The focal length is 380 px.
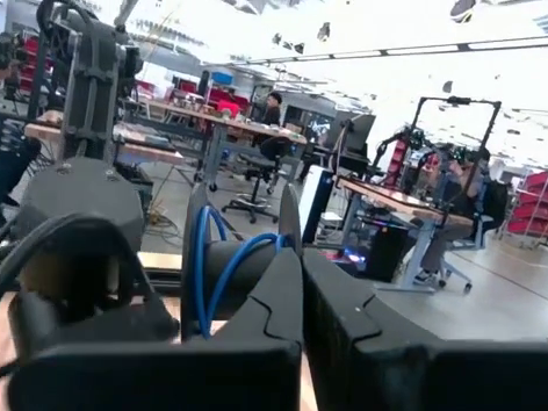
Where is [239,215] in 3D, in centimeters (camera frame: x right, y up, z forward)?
(-38.6, -10.8, 415.0)

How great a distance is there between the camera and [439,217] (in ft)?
10.208

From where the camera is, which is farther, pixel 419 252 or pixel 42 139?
pixel 419 252

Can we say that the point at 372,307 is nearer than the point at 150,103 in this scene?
Yes

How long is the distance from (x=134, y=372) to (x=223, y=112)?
16.769 feet

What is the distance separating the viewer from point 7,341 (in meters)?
0.439

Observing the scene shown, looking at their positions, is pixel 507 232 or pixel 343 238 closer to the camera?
pixel 343 238

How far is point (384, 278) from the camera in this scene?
11.180 feet

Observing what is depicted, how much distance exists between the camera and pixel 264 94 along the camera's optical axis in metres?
5.428

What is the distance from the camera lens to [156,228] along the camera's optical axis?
3.180 metres

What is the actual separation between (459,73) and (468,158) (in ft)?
6.780

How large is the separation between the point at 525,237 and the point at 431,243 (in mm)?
3477

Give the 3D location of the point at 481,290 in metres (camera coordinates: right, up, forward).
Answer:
(2.091, -0.862, 3.838)

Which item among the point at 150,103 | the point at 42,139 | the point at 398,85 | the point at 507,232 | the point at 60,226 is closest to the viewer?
the point at 60,226

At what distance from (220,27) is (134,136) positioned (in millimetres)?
3718

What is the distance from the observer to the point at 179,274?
70.3cm

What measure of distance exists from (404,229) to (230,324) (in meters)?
3.439

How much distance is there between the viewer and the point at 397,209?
3.051 meters

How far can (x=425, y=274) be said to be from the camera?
3.644 metres

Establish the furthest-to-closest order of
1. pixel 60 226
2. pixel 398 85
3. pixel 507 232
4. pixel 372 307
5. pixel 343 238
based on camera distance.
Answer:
pixel 507 232
pixel 398 85
pixel 343 238
pixel 60 226
pixel 372 307

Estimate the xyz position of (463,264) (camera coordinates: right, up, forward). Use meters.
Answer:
(2.295, -0.709, 4.595)

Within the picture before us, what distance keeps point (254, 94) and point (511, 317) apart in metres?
4.050

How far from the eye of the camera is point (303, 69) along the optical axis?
5.441 m
